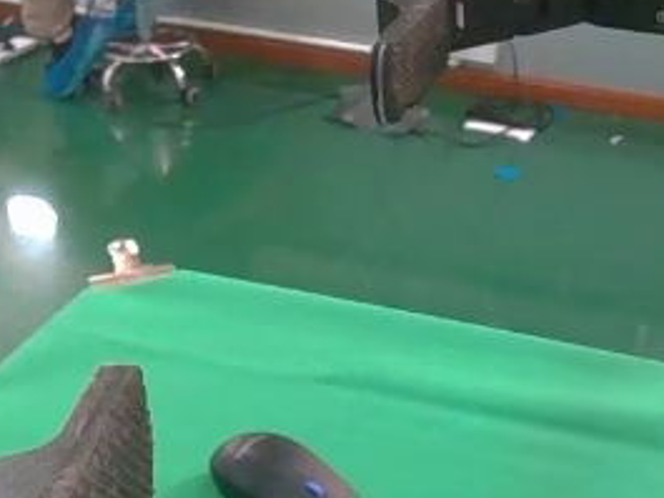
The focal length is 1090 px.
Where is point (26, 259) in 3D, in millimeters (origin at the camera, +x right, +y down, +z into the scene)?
(-729, 30, 2716)

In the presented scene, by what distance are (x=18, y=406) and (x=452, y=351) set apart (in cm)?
34.3

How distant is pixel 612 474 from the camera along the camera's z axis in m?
0.76

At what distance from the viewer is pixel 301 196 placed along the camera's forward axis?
9.862 ft

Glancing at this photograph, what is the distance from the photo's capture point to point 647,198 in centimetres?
294.1

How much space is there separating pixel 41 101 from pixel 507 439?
3.09 meters

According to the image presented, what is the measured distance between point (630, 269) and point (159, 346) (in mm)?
1904

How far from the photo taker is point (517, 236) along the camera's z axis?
9.068 feet

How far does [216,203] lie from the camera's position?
2974 millimetres

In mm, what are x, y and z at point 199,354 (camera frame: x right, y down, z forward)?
(-107, 88, 905)

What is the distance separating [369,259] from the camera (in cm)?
268.1

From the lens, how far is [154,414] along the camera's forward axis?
2.733 feet

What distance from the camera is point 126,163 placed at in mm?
3196

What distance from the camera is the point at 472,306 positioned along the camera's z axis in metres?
2.48

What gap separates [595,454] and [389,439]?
152 mm

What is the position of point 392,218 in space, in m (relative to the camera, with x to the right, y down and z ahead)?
(0.163, -0.075, 2.875)

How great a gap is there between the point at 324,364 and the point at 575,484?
0.770 feet
